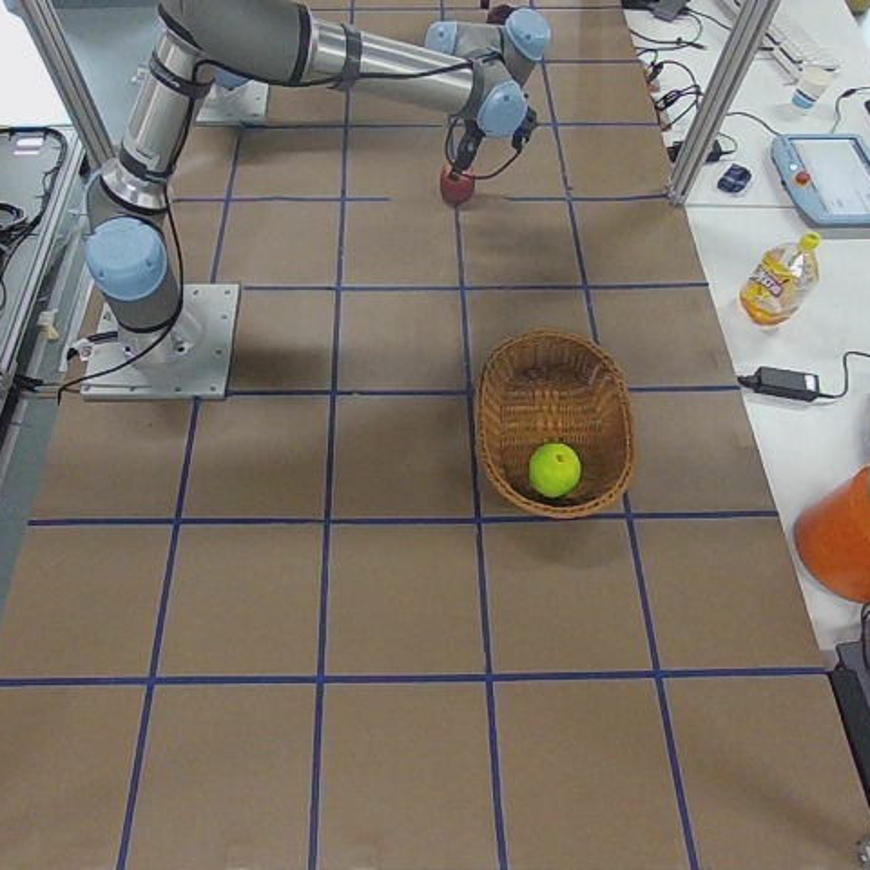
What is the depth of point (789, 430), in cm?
122.3
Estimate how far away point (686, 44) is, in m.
1.81
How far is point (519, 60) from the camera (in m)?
1.08
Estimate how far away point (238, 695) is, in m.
0.94
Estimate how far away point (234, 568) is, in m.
1.03
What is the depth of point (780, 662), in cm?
95.1
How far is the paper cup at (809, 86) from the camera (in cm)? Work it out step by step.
Actual span ≈ 10.2 cm
Edge pixels: (799, 105), (819, 66)
Span in pixels = √((819 - 799)² + (105 - 66)²) = 44 px
Focal length ≈ 670 px
Distance = focal length · actual span / span in pixels = 670 · 10.2 / 44 = 155.3 cm
